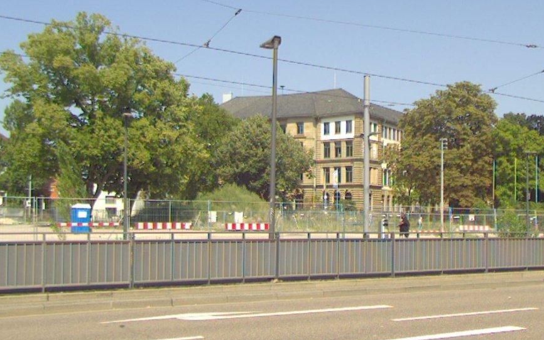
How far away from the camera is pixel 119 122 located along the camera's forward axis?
199 ft

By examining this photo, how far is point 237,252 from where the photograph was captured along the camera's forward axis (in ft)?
38.0

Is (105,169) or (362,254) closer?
(362,254)

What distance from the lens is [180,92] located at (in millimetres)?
71070

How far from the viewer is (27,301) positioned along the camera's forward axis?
9.32 meters

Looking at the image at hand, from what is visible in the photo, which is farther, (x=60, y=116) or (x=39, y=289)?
(x=60, y=116)

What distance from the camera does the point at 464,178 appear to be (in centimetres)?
7636

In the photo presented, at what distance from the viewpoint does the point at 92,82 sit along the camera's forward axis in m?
60.5

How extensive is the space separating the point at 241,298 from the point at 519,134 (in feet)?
240

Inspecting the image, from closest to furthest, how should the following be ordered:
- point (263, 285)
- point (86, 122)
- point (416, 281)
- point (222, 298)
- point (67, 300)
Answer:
point (67, 300)
point (222, 298)
point (263, 285)
point (416, 281)
point (86, 122)

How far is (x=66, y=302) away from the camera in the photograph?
31.4 ft

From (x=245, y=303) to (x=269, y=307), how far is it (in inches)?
19.4

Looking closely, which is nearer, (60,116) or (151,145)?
(60,116)

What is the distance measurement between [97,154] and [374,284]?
2099 inches

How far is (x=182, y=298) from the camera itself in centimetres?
1042

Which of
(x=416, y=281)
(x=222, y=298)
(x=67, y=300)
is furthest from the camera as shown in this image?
(x=416, y=281)

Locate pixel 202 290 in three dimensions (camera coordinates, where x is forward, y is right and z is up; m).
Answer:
(10.74, -1.20, -2.02)

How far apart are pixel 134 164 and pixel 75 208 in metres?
26.1

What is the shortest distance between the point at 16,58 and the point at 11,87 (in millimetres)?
3814

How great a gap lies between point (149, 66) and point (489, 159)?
4303 centimetres

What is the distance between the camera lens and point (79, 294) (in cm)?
1003

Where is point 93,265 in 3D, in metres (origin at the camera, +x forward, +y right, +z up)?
(10.41, -2.98, -1.55)

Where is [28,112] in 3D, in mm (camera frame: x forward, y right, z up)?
(62699, -24052, 5450)
